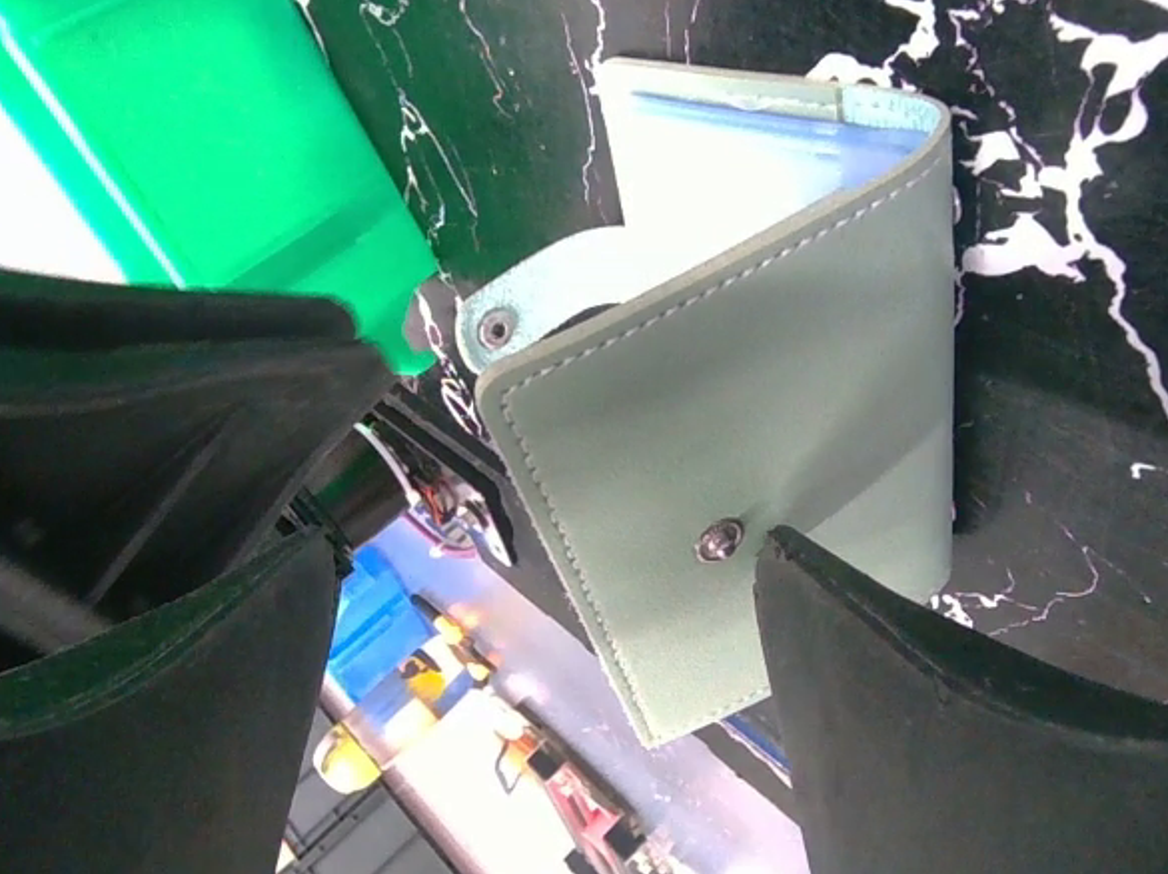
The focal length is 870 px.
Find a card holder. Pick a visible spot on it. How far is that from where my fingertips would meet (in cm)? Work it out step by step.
Where the fingertips would meet: pixel (508, 531), depth ≈ 14.9 cm
Card holder: pixel (709, 350), depth ≈ 12.2 cm
Ahead = object depth − fingertip depth = 12.2 − 14.9 = -2.7 cm
Right of the fingertips ≈ 3.0 cm
Down from the fingertips ≈ -2.9 cm
Distance = √(ahead² + right² + down²) = √((-2.7)² + 3.0² + (-2.9)²) = 5.0 cm
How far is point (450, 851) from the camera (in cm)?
222.4
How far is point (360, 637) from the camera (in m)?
0.88
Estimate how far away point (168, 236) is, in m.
0.24
